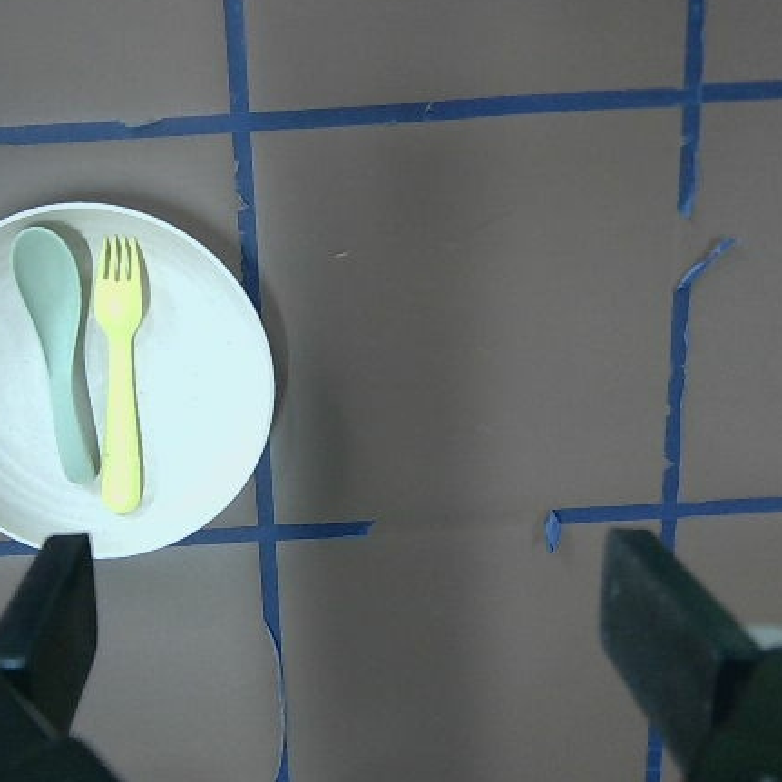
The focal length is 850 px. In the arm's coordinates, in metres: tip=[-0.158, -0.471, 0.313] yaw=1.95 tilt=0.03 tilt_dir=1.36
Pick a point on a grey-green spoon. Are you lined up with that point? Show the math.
Grey-green spoon: pixel (46, 273)
Going straight down, the gripper lands at: (304, 289)
Error right in the image ≈ -0.140 m
Error up in the image ≈ 0.014 m
Image right, in the arm's axes = (cos(yaw), sin(yaw)) = (cos(1.95), sin(1.95)) = (-0.370, 0.929)
Image up, in the arm's axes = (-sin(yaw), cos(yaw)) = (-0.929, -0.370)
Move = error right × image right + error up × image up = -0.140 × (-0.370, 0.929) + 0.014 × (-0.929, -0.370) = (0.039, -0.135) m
Target = tip + move = (-0.158, -0.471) + (0.039, -0.135) = (-0.119, -0.606) m
Length of the move = √(0.039² + (-0.135)²) = 0.141 m
Lined up (within 0.02 m)? 0.141 ≥ 0.02, so no
